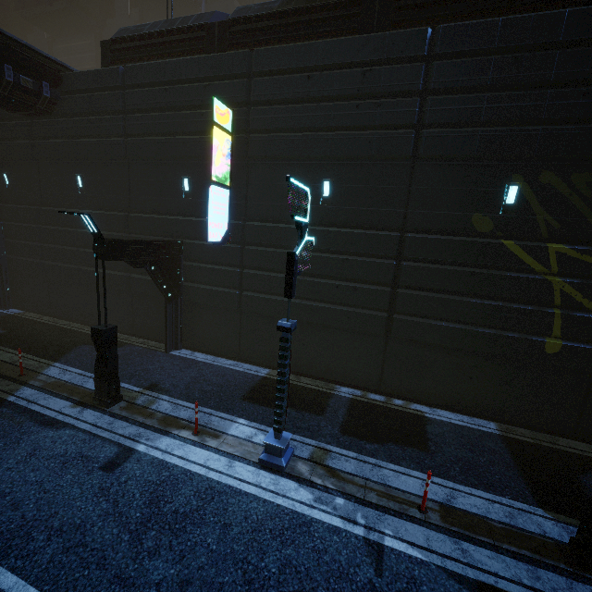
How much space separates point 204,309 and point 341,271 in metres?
6.41

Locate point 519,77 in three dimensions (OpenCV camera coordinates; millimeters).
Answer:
(6214, -6086, 8234)

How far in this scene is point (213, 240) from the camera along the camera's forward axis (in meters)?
10.8

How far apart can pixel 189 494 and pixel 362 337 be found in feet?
23.8

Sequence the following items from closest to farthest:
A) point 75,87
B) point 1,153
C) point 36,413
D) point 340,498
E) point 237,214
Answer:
point 340,498 < point 36,413 < point 237,214 < point 75,87 < point 1,153

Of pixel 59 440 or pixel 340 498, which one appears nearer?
pixel 340 498

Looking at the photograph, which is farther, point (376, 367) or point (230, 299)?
point (230, 299)

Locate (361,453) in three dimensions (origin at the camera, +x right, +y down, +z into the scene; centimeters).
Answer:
(174, 421, 790)

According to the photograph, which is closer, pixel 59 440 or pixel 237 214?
pixel 59 440

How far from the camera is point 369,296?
34.6 feet

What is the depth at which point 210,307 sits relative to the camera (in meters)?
13.1

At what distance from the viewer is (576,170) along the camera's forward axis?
832cm

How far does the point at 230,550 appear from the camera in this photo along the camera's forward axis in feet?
17.2

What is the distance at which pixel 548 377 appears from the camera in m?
9.34

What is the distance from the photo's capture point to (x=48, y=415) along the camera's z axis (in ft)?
27.4

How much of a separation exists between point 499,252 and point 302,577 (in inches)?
374

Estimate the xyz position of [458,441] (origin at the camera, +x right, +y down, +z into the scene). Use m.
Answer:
(4.79, 4.30, 8.73)

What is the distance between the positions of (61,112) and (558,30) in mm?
18915

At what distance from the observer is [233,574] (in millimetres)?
4867

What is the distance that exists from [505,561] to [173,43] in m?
19.0

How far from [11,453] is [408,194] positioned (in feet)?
42.7

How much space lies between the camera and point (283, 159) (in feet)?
36.0

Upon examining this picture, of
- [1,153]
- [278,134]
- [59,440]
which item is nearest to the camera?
[59,440]
